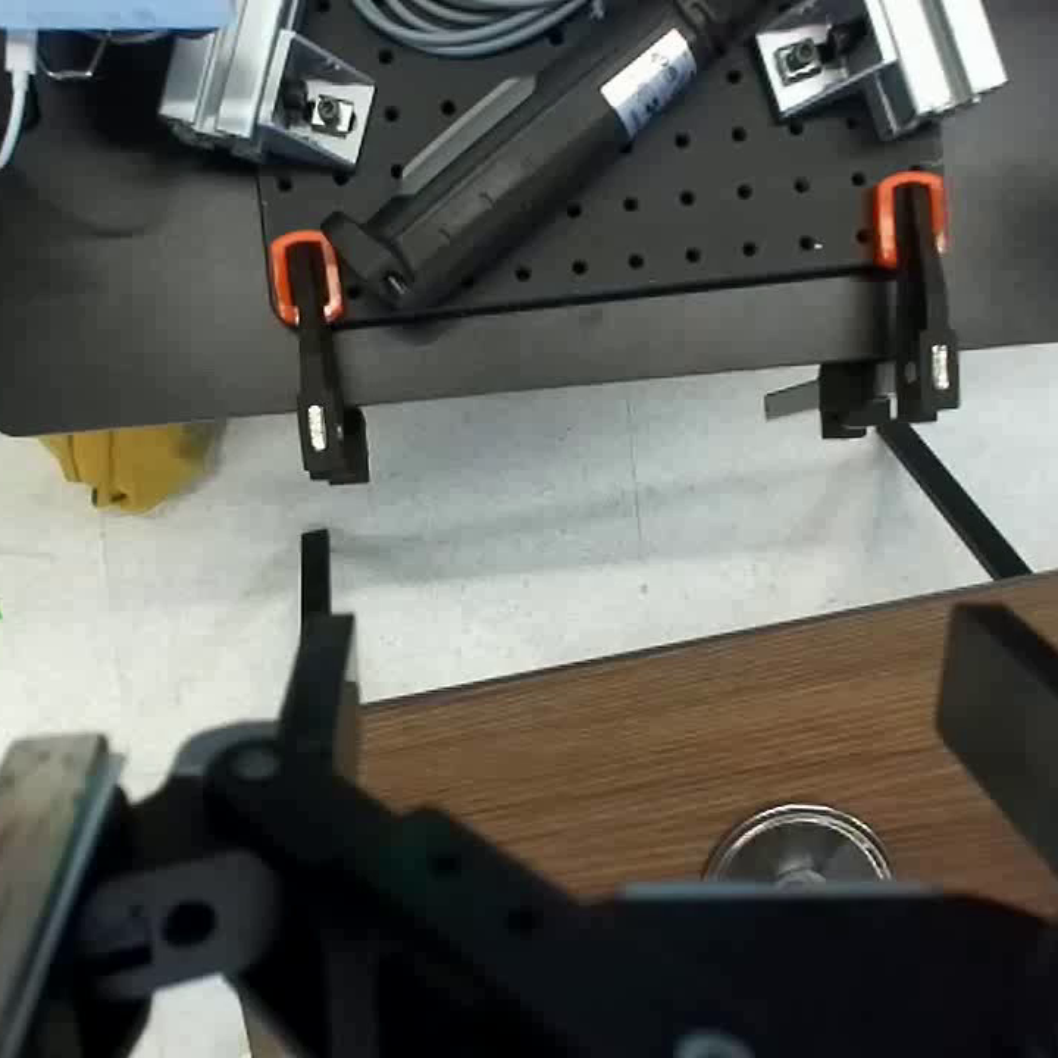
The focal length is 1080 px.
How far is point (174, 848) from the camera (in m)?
0.110
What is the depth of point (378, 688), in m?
1.264
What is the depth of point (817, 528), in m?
1.261
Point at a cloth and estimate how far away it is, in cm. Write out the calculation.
Location: (137, 465)
Endpoints: (65, 476), (206, 464)
Size in pixels = √((206 − 65)² + (476 − 464)²) = 142 px
True size ≈ 14.6 cm
Depth = focal length × true size ÷ size in pixels = 1080 × 14.6 ÷ 142 = 111.0 cm
